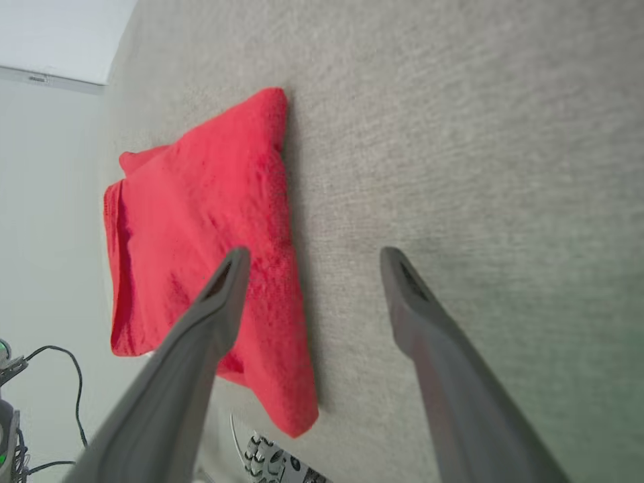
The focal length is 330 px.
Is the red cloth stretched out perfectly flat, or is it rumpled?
The red cloth is rumpled.
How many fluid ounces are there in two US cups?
16 US fluid ounces
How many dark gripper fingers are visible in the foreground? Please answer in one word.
Two
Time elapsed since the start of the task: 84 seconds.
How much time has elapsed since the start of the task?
The elapsed time is 84 seconds.
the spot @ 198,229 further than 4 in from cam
yes
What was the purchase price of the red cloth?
The price of the red cloth cannot be determined from the photo.
